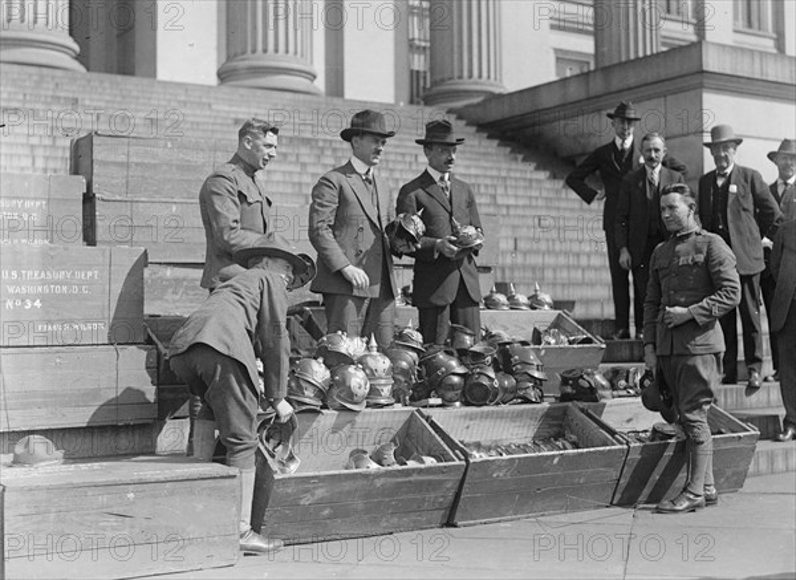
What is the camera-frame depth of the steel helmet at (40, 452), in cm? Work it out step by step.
Edges: (12, 451), (63, 451)
Physical size across the view ~ 29.8 cm
Size in the image = 63 - 12 = 51 px
Focal length ~ 1150 px
Distance = focal length * physical size / size in the image = 1150 * 29.8 / 51 = 672.0 cm
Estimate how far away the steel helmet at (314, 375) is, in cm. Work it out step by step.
Edges: (295, 362), (330, 381)
Physical size across the view ~ 26.6 cm
Size in the image = sqrt((330 - 295)**2 + (381 - 362)**2) = 40 px
Distance = focal length * physical size / size in the image = 1150 * 26.6 / 40 = 764.8 cm
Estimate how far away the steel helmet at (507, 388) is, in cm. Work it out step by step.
Edges: (502, 371), (504, 404)
Physical size across the view ~ 24.2 cm
Size in the image = sqrt((504 - 502)**2 + (404 - 371)**2) = 33 px
Distance = focal length * physical size / size in the image = 1150 * 24.2 / 33 = 843.3 cm
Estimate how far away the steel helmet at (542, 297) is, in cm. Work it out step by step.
Edges: (536, 281), (536, 310)
Physical size across the view ~ 27.9 cm
Size in the image = 310 - 281 = 29 px
Distance = focal length * physical size / size in the image = 1150 * 27.9 / 29 = 1106.4 cm
